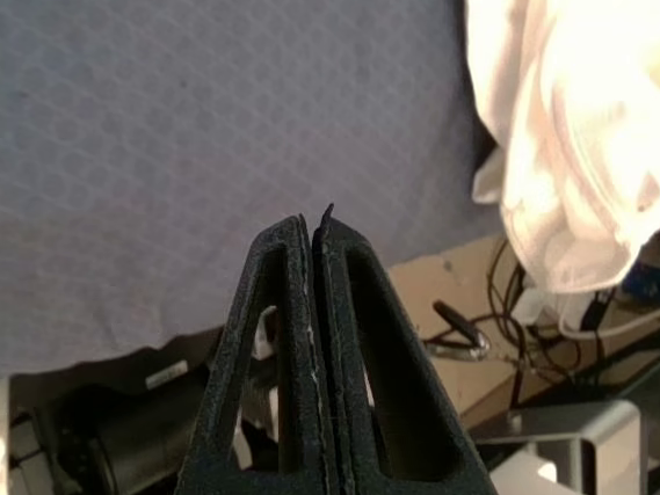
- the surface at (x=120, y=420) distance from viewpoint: 57.1 cm
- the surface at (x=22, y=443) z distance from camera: 50.3 cm
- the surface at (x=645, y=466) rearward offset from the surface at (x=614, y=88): 24.9 cm
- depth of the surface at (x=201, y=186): 22.5 cm
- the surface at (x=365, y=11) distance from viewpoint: 25.0 cm
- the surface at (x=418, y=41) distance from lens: 27.0 cm
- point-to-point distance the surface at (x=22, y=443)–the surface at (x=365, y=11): 40.1 cm
